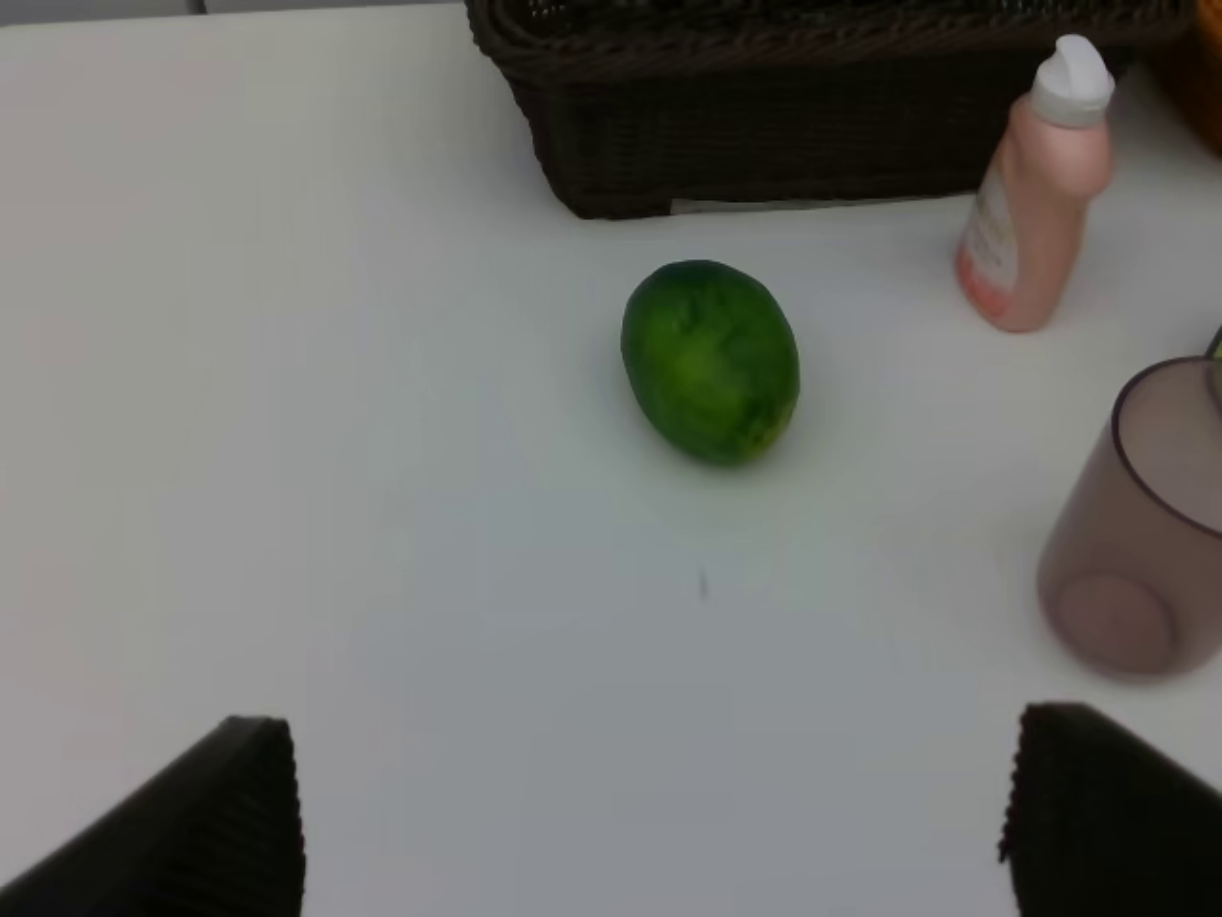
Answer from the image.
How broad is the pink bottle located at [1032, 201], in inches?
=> 1.6 in.
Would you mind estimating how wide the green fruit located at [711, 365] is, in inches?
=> 2.5 in.
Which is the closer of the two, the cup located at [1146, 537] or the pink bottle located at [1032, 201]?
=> The cup.
